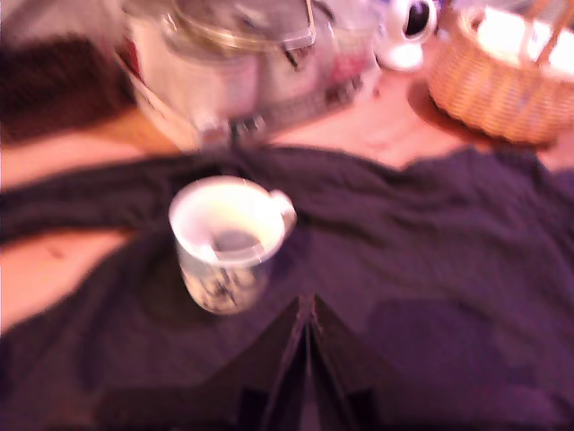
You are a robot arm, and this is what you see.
Query: Of the two, the wicker basket at 501,72 and the cup at 230,235, which one is farther back?
Result: The wicker basket.
Query: I'd like to know the distance between the cup at 230,235 and the wicker basket at 501,72. Roughly is fine.
Result: Roughly 419 millimeters.
Query: Which of the spot at 506,333 and the spot at 487,52 is at the front, depth-wise?
Result: The spot at 506,333.
